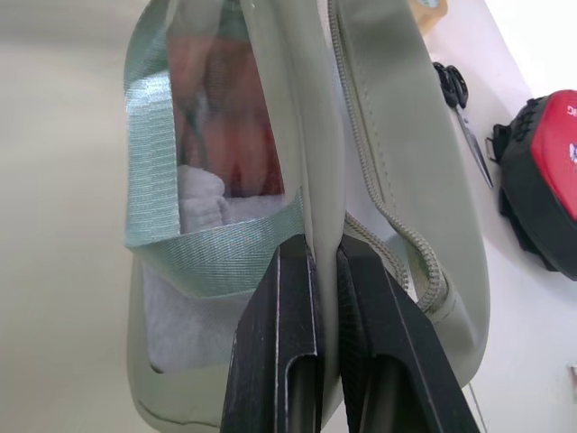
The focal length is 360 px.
Input: From where this photo was taken, how far away is the pouch located at (x=397, y=136)?
Output: Its depth is about 4.8 in.
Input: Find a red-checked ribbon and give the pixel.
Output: This photo doesn't show any red-checked ribbon.
